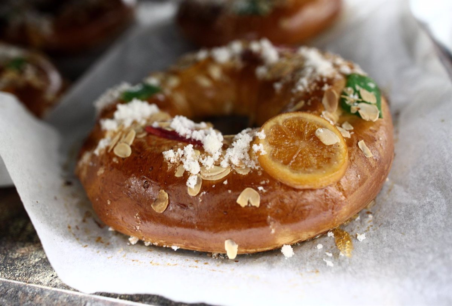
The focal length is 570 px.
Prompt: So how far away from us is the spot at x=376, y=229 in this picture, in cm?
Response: 39 cm.

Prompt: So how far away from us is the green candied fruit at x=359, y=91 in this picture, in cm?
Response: 43 cm.

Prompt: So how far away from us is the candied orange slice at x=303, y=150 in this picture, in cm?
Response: 38 cm.

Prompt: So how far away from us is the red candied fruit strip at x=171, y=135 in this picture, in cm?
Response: 43 cm.

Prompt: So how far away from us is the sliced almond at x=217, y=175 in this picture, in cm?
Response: 39 cm.

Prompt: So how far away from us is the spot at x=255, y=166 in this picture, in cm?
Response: 39 cm.

